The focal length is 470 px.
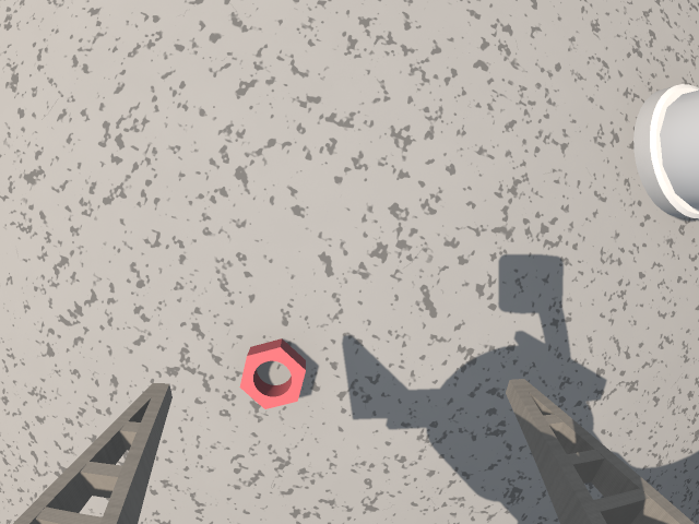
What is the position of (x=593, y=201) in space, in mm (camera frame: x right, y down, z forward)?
(152, -37, 264)

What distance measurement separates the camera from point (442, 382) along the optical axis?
268 mm

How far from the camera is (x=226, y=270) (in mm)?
250

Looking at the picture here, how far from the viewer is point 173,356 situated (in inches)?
9.95

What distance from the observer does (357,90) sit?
0.802 feet

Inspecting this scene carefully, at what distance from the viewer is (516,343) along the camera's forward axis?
0.269m

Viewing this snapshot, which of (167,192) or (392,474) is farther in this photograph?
(392,474)

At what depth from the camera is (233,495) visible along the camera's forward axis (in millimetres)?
266

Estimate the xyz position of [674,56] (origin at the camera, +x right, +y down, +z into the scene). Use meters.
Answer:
(0.234, -0.145, 0.258)

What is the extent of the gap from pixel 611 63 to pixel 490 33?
87 millimetres

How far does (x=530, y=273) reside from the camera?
265mm

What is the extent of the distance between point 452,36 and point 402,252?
0.129 metres

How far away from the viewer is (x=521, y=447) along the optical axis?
279mm

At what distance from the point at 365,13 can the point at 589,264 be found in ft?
0.658

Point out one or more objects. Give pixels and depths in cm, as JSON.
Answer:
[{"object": "nut", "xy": [269, 391], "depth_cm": 24.9}]

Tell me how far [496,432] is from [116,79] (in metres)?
0.314
